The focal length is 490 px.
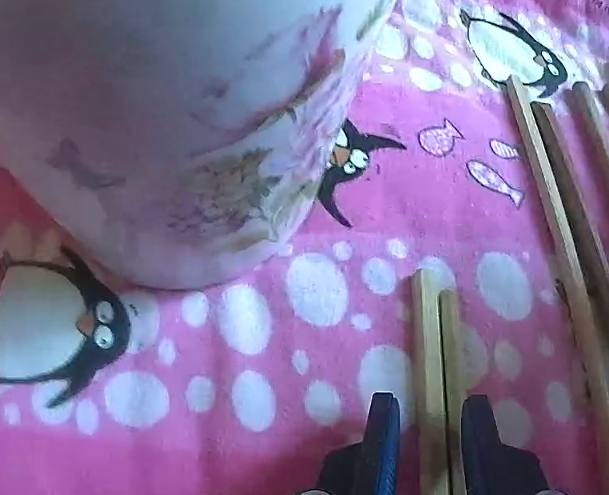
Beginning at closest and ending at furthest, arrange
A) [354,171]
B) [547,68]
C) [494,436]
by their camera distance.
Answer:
1. [494,436]
2. [354,171]
3. [547,68]

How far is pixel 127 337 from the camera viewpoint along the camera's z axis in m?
0.138

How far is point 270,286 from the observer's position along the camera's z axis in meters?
0.148

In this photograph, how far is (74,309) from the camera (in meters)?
0.140

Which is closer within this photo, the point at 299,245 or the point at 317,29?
the point at 317,29

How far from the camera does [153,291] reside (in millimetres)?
146

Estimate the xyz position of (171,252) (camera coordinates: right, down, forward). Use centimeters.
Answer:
(-3.4, 0.1, 12.3)

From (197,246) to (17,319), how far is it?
0.070 meters

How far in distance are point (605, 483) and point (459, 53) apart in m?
0.189

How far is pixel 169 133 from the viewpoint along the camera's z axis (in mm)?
79

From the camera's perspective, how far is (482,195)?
169mm

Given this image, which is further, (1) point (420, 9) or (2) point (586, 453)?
(1) point (420, 9)

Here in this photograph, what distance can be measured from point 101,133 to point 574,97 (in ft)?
0.696

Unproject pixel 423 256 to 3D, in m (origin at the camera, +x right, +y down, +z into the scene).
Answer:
(0.038, 0.003, 0.156)

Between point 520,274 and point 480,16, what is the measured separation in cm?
14.2

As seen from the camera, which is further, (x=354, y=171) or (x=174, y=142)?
(x=354, y=171)

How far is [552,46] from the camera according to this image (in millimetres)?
217

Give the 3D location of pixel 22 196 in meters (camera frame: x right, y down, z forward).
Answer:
(-0.105, -0.020, 0.159)

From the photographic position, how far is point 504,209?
167 mm

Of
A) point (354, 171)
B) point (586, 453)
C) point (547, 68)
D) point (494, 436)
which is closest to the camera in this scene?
point (494, 436)

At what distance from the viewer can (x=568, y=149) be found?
0.187 m

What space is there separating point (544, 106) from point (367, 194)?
0.095 metres

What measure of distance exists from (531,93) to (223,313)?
0.166 meters
